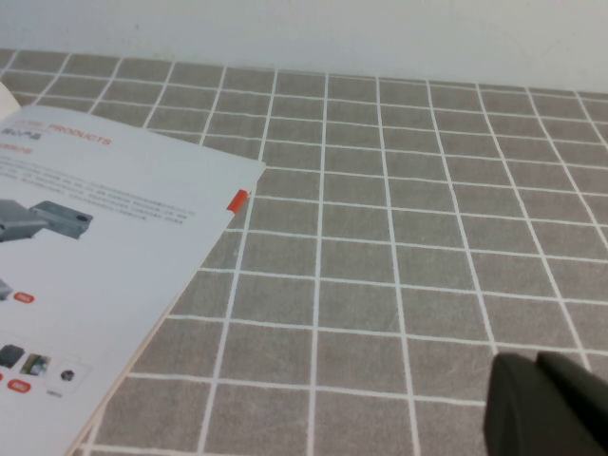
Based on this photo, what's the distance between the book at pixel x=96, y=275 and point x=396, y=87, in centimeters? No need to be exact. roughly 34 centimeters
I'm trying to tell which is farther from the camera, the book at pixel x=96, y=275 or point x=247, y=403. the book at pixel x=96, y=275
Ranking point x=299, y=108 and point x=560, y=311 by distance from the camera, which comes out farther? point x=299, y=108
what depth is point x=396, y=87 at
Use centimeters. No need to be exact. roughly 55 centimeters
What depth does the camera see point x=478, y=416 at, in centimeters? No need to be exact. roughly 28 centimeters
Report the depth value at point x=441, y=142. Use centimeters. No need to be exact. roughly 48 centimeters
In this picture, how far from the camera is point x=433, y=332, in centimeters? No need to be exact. roughly 32 centimeters
